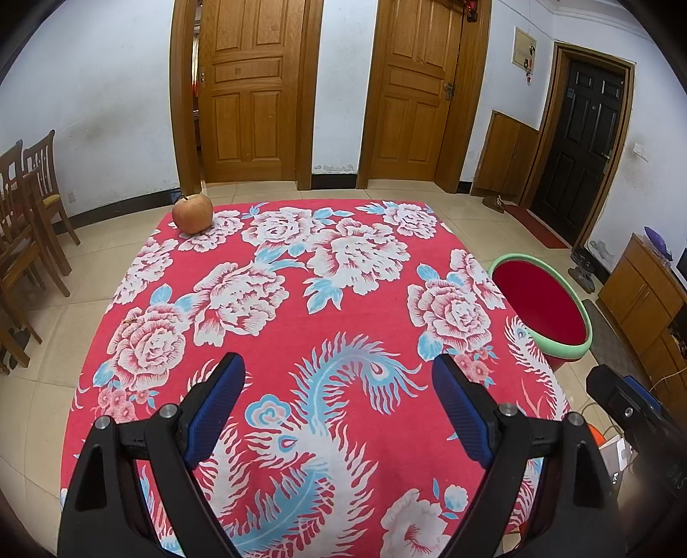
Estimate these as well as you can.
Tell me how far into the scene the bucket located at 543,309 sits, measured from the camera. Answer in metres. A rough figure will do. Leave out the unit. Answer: 0.45
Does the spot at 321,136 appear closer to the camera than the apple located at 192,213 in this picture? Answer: no
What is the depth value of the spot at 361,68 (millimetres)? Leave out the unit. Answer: 1323
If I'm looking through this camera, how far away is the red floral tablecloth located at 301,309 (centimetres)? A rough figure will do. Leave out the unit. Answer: 29
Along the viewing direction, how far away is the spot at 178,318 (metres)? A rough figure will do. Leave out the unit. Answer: 0.26
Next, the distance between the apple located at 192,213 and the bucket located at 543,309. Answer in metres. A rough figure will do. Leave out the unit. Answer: 0.70
